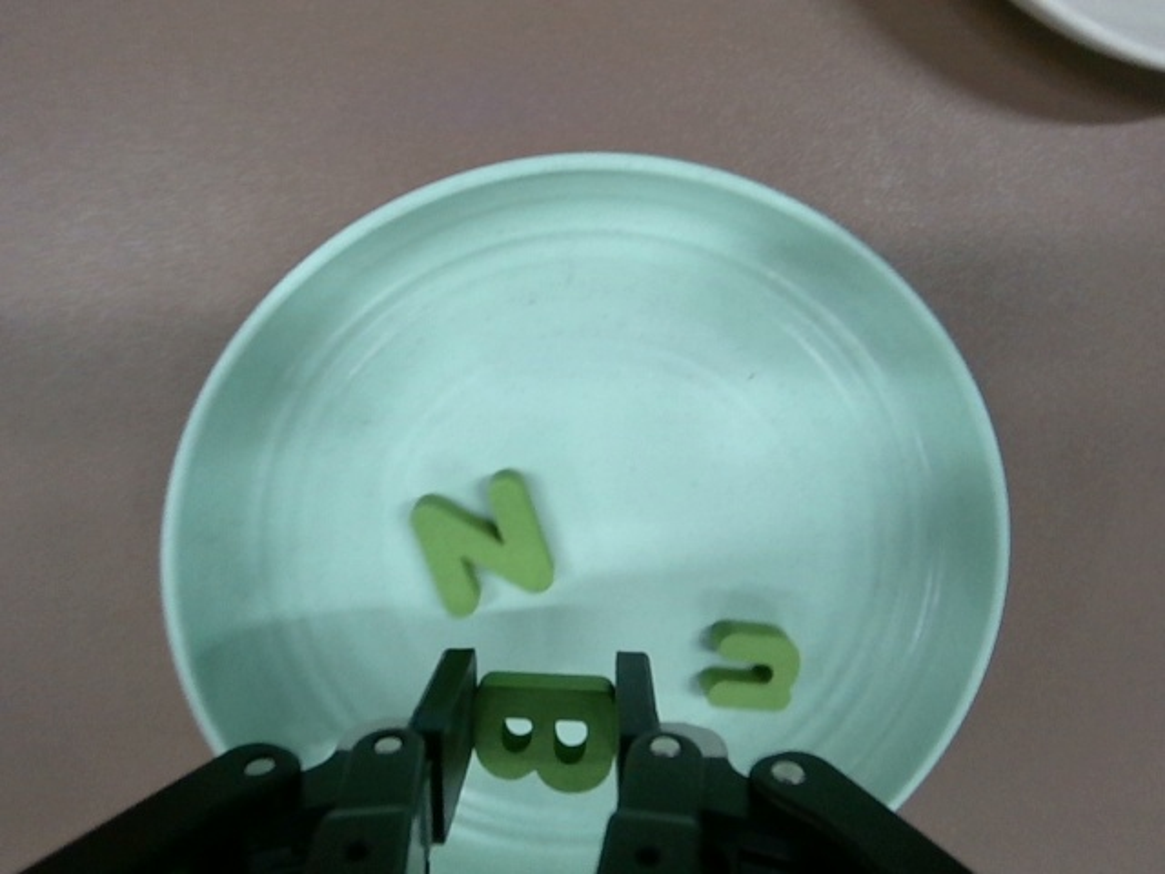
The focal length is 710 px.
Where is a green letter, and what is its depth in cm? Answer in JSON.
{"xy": [459, 541], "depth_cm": 17.6}
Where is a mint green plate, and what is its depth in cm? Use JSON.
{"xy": [741, 426], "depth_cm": 18.1}
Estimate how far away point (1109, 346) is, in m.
0.186
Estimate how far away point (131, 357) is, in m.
0.173
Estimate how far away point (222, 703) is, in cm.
16.9
